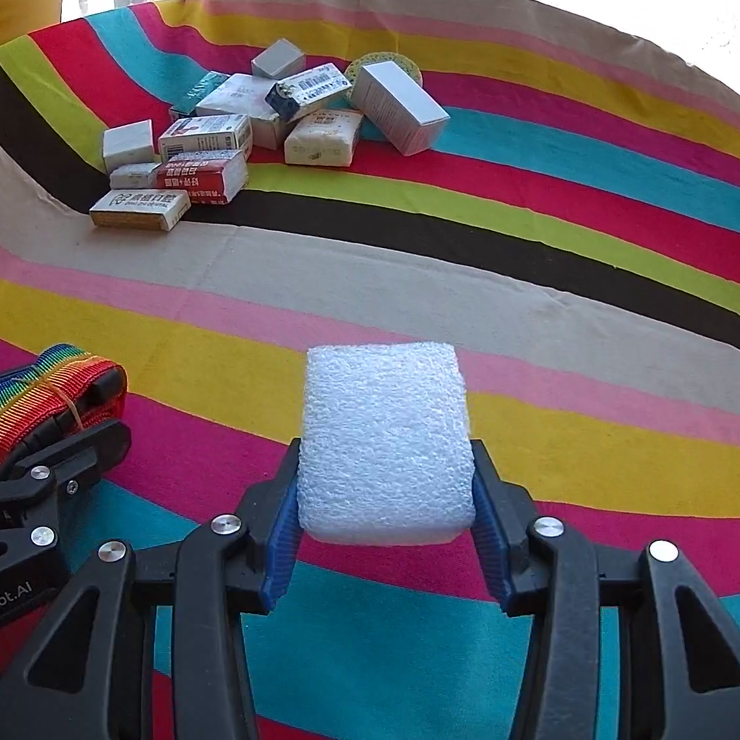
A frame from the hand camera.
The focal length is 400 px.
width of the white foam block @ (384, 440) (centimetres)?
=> 4.1 centimetres.
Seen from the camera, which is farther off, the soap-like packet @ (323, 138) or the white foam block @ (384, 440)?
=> The soap-like packet.
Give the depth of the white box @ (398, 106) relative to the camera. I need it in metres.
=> 0.275 metres.
